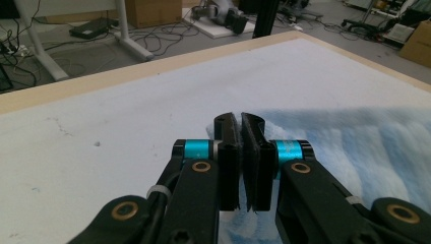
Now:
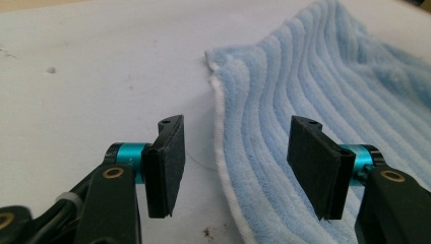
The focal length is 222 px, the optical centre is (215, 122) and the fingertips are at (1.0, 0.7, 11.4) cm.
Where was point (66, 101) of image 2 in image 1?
[110, 168]
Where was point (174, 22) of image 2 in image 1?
[184, 98]
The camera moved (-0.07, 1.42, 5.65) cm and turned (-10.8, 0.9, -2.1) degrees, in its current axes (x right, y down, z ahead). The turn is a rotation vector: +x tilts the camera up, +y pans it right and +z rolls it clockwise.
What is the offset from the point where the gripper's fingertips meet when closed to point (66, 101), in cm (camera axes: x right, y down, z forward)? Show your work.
Same point in image 1: (110, 168)
Lens distortion: small
With the camera's turn undone = (110, 168) rotated by (10.8, -0.9, 2.1) degrees = (107, 122)
Parallax in x = 107 − 66 = 41 px
Pixels from centre = 107 − 215 = -108 px
Depth = (focal length × move right − pixels from centre × move ahead) ÷ parallax = (222 × (-0.07) − (-108) × 5.65) ÷ 41 = (-15.54 − (-610.2)) ÷ 41 = 594.66 ÷ 41 = 14.5 cm
Right of the camera ≈ -9.9 cm
Down from the camera ≈ -1.4 cm
From the fingertips = (right, down, depth) − fingertips = (-9.9, -1.4, 14.5) − (1.0, 0.7, 11.4) = (-10.9, -2.1, 3.1) cm
Would the fingertips close on that exact spot? no
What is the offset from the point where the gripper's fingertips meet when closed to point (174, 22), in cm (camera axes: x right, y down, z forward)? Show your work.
Same point in image 1: (184, 98)
Lens distortion: small
With the camera's turn undone = (184, 98) rotated by (10.8, -0.9, 2.1) degrees = (181, 53)
Parallax in y = 53 − 22 = 31 px
Pixels from centre = 53 − 122 = -69 px
Depth = (focal length × move down − pixels from centre × move ahead) ÷ parallax = (222 × 1.42 − (-69) × 5.65) ÷ 31 = (315.24 − (-389.85)) ÷ 31 = 705.09 ÷ 31 = 22.7 cm
Right of the camera = (x − centre x) × depth ÷ focal length = (174 − 215) × 22.7 ÷ 222 = -4.2 cm
Down from the camera = (y − centre y) × depth ÷ focal length = (22 − 122) × 22.7 ÷ 222 = -10.2 cm
From the fingertips = (right, down, depth) − fingertips = (-4.2, -10.2, 22.7) − (1.0, 0.7, 11.4) = (-5.2, -10.9, 11.3) cm
Would the fingertips close on that exact spot? no
